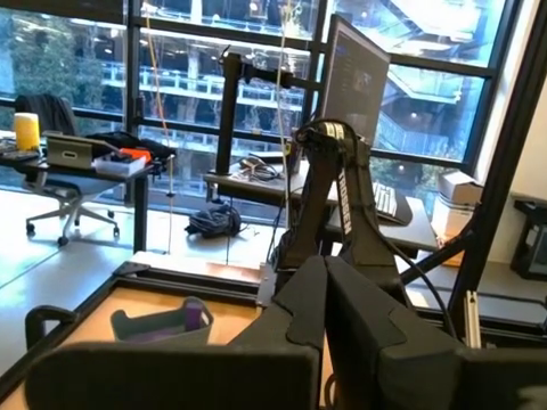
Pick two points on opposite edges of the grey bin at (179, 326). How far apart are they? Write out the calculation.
True size ≈ 16.2 cm
Edges: (111, 321), (212, 321)
Apparent size = 212 − 111 = 101 px
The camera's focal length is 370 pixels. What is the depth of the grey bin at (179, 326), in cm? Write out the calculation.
Distance from the camera = focal length × true size / apparent size = 370 × 16.2 / 101 = 59.3 cm
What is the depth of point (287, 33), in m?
3.210
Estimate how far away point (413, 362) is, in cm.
4.7
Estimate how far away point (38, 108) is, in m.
2.652
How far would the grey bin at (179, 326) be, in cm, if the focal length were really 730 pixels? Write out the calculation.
Distance from the camera = focal length × true size / apparent size = 730 × 16.2 / 101 = 117.1 cm
